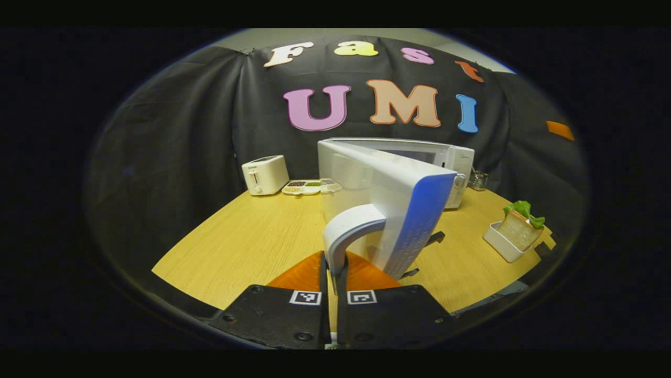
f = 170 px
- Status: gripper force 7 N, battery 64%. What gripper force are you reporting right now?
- 7 N
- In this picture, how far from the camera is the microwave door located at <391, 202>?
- 9.6 cm
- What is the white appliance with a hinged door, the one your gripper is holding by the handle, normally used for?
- heating food
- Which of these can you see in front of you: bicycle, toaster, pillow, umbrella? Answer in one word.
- Toaster
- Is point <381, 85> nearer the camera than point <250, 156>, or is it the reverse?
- point <381, 85>
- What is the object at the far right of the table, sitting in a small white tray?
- a potted green plant
